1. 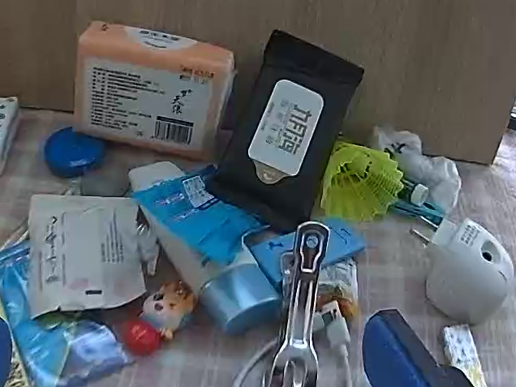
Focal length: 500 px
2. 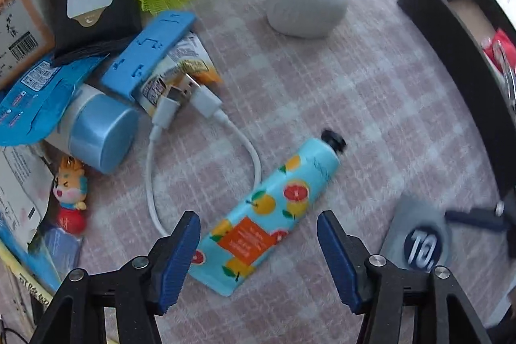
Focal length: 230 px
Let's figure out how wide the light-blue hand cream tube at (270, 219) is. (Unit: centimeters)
About 3.3cm.

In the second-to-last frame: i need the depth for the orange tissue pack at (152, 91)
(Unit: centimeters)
Its depth is about 34.4cm.

